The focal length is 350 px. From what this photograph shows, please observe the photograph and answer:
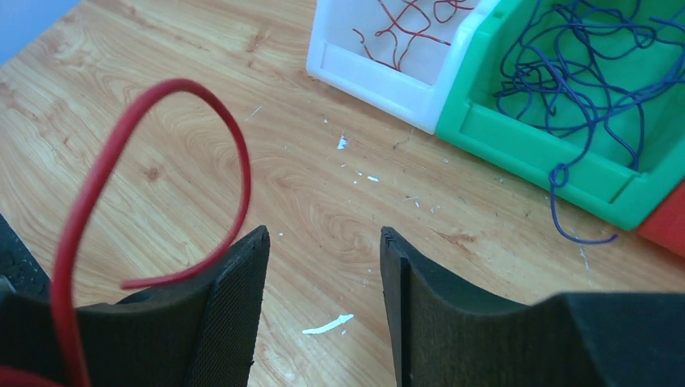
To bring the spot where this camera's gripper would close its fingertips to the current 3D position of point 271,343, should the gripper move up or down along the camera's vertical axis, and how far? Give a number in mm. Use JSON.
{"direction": "down", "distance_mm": 78}

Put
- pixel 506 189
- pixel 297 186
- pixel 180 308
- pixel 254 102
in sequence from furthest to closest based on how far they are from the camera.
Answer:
pixel 254 102 → pixel 297 186 → pixel 506 189 → pixel 180 308

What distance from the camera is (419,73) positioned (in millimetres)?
290

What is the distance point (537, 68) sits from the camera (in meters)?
0.246

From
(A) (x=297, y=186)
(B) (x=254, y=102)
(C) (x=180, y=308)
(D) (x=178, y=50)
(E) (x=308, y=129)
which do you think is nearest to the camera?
(C) (x=180, y=308)

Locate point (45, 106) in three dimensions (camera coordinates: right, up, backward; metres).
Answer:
(-0.334, 0.097, -0.391)

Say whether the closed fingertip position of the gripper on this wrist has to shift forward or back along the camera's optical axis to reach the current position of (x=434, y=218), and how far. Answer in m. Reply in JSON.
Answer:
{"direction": "forward", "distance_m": 0.087}

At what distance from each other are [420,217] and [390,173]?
1.61 inches

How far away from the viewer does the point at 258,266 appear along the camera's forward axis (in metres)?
0.121

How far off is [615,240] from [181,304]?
239 millimetres

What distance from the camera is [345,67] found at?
262mm

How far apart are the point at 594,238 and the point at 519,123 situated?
0.277 feet

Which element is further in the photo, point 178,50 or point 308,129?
point 178,50

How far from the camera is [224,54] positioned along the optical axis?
1.190ft

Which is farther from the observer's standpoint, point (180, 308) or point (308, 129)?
point (308, 129)

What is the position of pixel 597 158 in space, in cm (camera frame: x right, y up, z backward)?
(13.6, 1.7, -18.2)

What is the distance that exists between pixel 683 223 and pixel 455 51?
5.67 inches

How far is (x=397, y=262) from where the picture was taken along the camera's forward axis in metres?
0.101

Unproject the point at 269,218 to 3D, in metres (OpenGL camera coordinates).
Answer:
(-0.053, -0.021, -0.263)

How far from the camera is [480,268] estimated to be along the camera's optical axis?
0.215 m

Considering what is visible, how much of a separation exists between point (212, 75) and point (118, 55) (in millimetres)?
148

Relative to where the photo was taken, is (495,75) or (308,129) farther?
(308,129)

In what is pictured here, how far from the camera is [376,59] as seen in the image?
0.303m

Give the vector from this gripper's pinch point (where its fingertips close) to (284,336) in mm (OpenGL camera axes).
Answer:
(-29, -74, -73)

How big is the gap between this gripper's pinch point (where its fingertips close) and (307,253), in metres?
0.100

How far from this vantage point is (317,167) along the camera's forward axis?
275 mm

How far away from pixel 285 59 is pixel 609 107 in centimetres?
26.9
